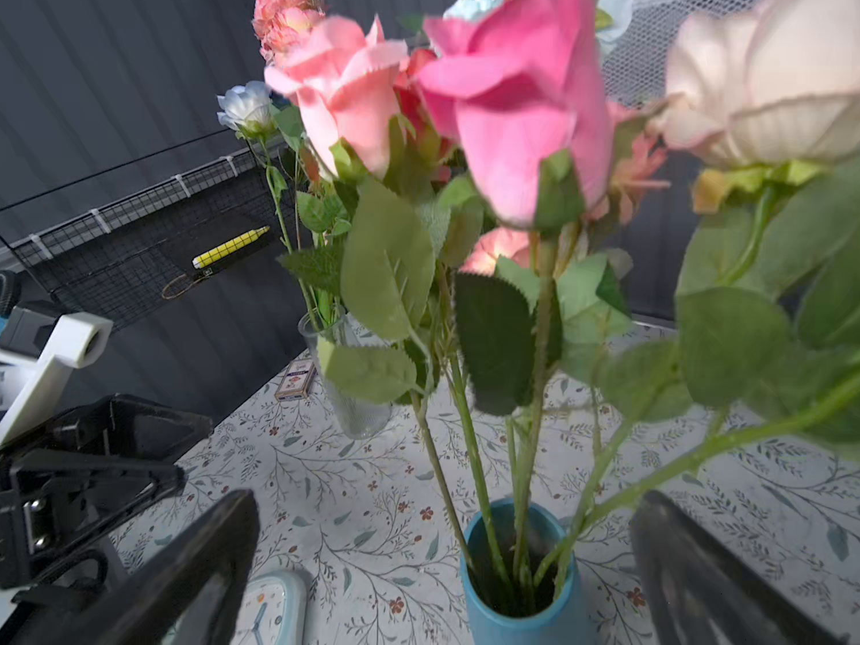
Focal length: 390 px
Q: fingers to the blue vase at (517,588) how far
A: 220 millimetres
